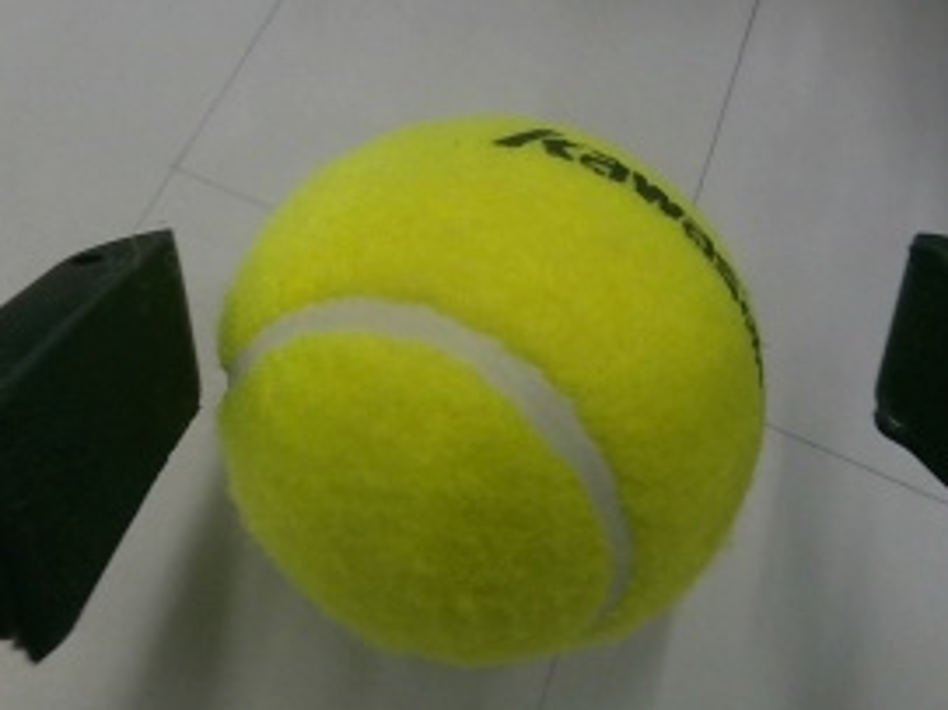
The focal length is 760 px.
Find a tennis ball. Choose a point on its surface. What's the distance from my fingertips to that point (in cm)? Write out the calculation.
Where the fingertips would meet: at (523, 299), depth ≈ 10.8 cm
Tennis ball: at (491, 414), depth ≈ 6.7 cm
Forward = object depth − fingertip depth = 6.7 − 10.8 = -4.1 cm
Right of the fingertips ≈ -0.5 cm
Down from the fingertips ≈ 1.2 cm
Distance = √(forward² + right² + down²) = √((-4.1)² + (-0.5)² + 1.2²) = 4.3 cm
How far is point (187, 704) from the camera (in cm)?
10.9
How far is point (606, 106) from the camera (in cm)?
16.0
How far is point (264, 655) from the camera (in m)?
0.113
